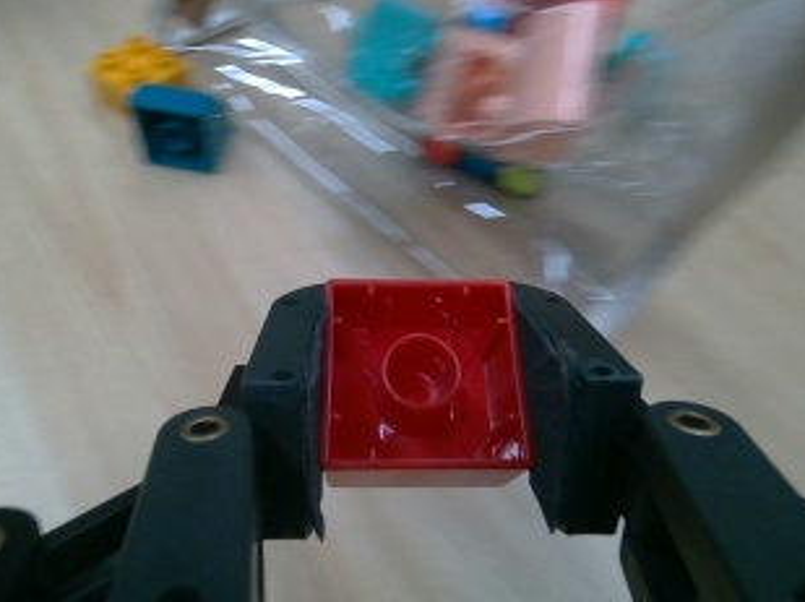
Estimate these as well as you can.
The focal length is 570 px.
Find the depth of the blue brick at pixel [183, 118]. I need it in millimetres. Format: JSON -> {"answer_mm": 222}
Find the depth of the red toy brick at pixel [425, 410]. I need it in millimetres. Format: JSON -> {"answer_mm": 86}
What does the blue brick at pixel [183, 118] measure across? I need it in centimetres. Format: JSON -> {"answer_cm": 3.4}
